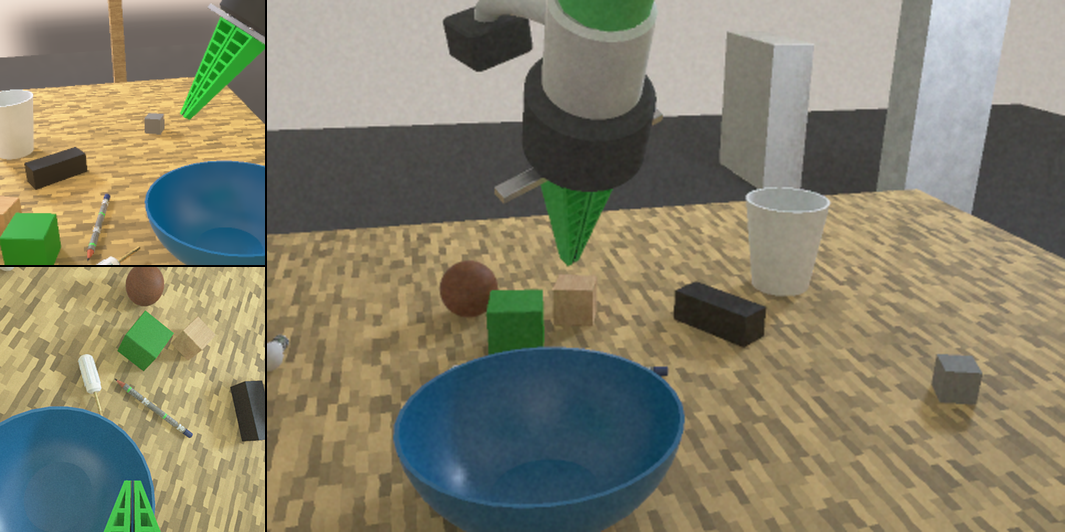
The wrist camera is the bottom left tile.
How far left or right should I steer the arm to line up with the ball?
16 mm to the right
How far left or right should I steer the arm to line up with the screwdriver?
53 mm to the left
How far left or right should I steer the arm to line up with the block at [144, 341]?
15 mm to the right
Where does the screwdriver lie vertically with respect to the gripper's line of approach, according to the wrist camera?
32 mm up
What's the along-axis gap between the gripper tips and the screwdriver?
164 mm
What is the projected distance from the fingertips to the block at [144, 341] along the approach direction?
178 mm
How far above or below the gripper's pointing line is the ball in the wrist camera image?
148 mm up
